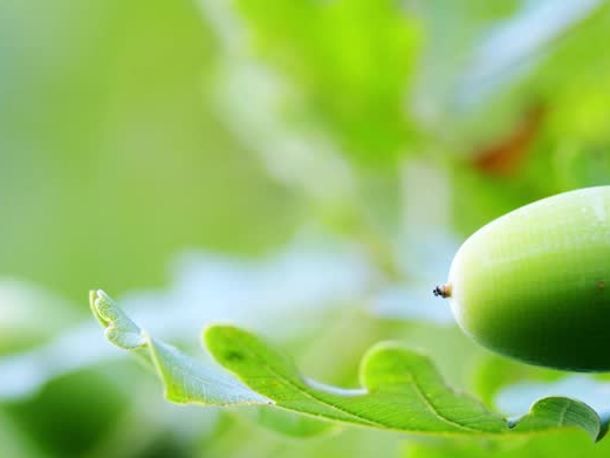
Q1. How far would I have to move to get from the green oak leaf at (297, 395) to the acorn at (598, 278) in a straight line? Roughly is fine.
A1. 30 millimetres or so.

